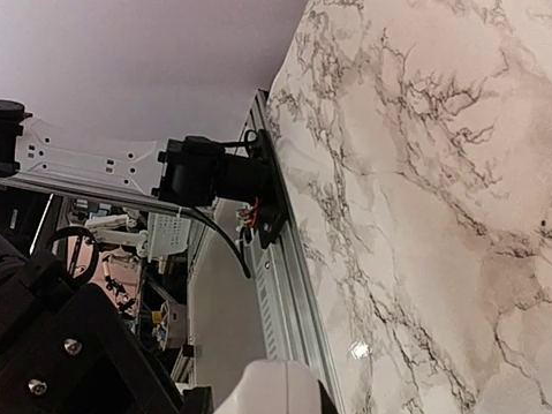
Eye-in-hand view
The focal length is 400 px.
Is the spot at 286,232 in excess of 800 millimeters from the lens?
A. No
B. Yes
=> A
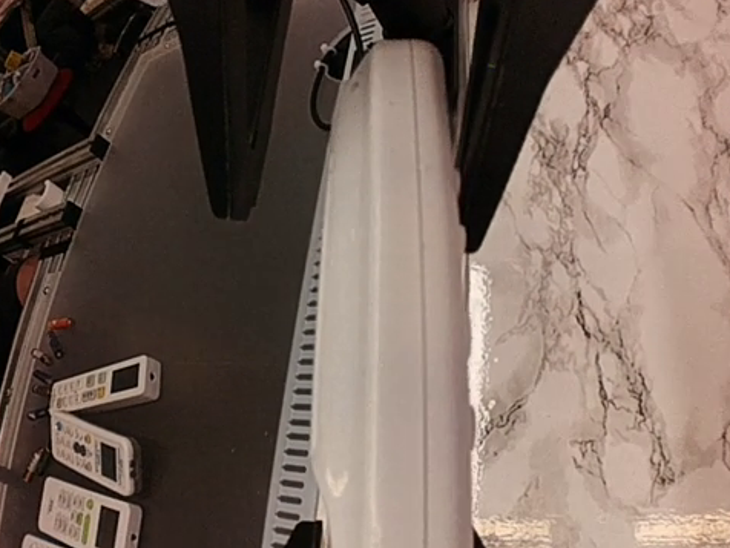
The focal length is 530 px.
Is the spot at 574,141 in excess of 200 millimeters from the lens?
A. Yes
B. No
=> A
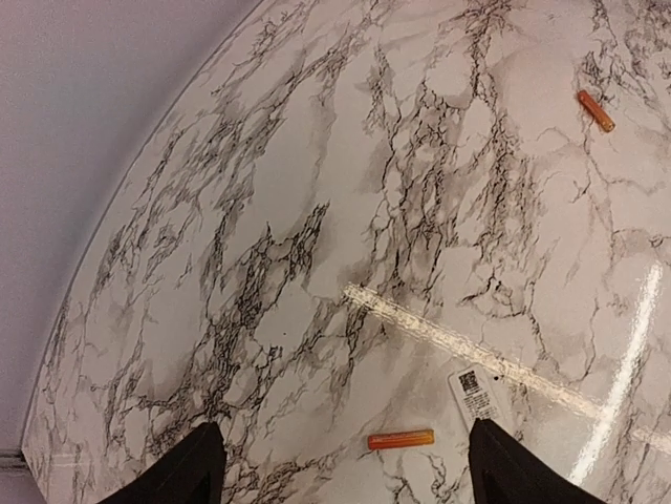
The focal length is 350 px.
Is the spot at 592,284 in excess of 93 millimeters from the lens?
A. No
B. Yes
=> B
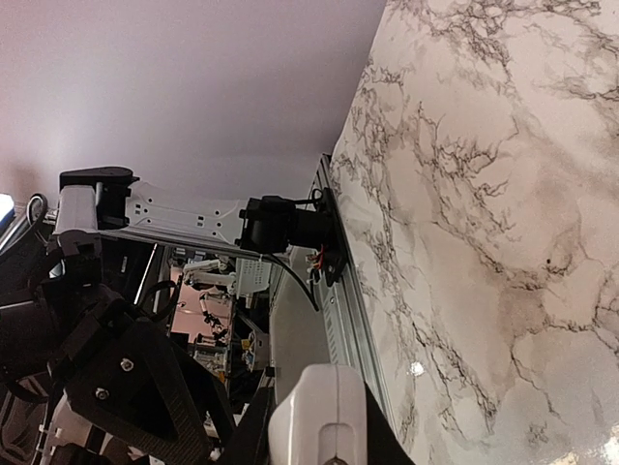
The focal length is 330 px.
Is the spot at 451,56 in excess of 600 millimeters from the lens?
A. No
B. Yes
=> A
